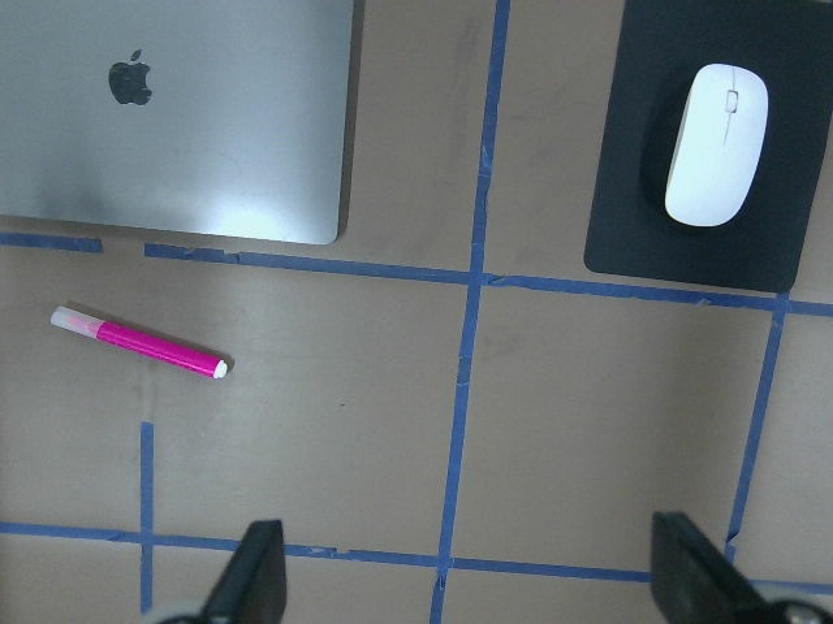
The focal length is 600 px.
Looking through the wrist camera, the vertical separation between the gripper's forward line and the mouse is six inches up.
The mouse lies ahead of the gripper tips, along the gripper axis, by eleven inches.
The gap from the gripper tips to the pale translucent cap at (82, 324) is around sixteen inches.
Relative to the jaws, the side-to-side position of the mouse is eight inches to the right.
